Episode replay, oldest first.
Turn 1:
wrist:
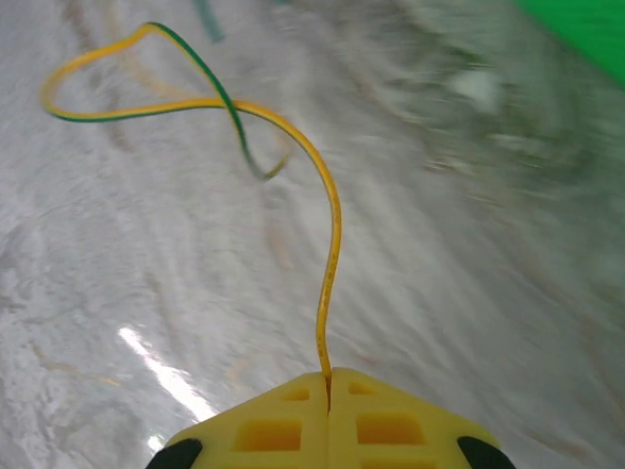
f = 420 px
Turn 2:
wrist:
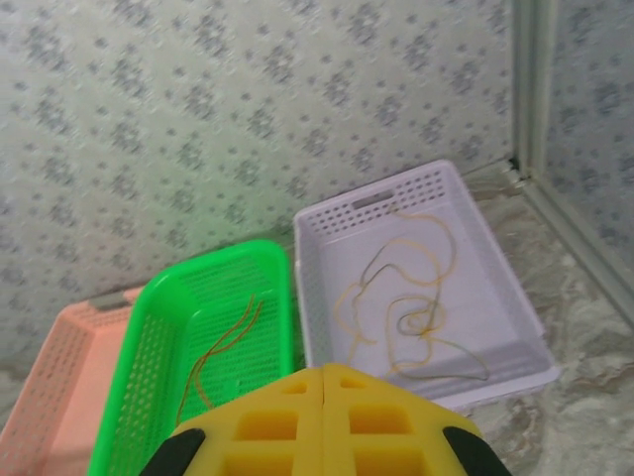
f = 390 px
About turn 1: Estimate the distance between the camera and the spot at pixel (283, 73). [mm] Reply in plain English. The camera is 194 mm from the spot at pixel (283, 73).
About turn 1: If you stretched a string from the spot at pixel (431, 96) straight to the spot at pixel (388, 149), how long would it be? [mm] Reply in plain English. They're about 31 mm apart.
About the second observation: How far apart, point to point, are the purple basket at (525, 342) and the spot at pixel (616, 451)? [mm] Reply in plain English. About 122 mm, straight-line.
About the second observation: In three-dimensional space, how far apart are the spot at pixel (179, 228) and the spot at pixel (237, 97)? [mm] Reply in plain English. It's about 258 mm.
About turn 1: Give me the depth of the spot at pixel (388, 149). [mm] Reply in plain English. It's roughly 181 mm from the lens.
